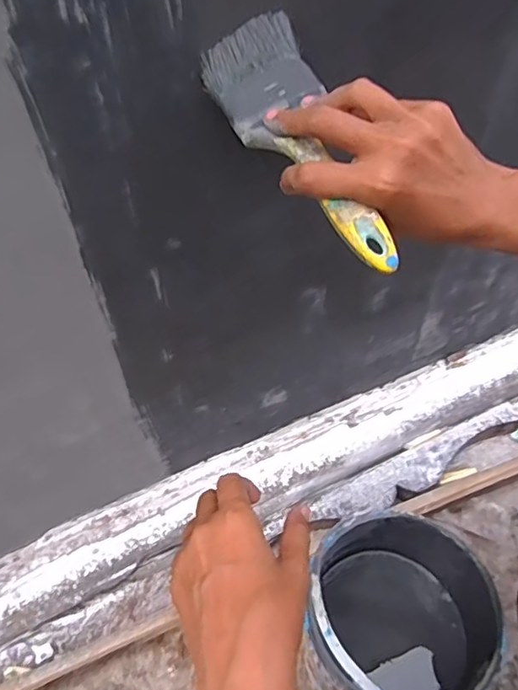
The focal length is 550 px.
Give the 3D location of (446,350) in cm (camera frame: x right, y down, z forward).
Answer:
(27.8, 0.9, 83.1)

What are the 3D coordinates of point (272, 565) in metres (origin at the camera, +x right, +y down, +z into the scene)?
(0.007, 0.123, 0.308)

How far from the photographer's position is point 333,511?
0.734 m

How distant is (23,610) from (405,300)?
1.953 feet

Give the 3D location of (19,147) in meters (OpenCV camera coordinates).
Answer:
(-0.157, -0.129, 0.358)

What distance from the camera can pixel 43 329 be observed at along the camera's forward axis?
465 millimetres

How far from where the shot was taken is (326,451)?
761 millimetres

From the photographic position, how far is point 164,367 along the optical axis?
0.574m

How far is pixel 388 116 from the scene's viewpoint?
1.025ft

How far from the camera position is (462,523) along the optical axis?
2.504 feet

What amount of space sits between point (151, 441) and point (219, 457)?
5.92 inches

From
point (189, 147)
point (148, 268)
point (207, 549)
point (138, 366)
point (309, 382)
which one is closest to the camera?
point (207, 549)

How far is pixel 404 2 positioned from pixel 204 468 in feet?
1.921

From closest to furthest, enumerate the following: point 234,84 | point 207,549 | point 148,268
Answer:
1. point 207,549
2. point 234,84
3. point 148,268

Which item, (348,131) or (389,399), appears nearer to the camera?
(348,131)

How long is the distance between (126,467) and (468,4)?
0.577 metres

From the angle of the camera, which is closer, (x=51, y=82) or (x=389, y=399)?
(x=51, y=82)

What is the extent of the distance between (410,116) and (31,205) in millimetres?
261

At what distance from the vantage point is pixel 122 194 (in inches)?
16.30

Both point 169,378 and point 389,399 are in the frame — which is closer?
point 169,378

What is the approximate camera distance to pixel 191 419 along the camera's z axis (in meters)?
0.662

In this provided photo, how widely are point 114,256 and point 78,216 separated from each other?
48 millimetres

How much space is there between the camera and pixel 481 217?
12.96 inches
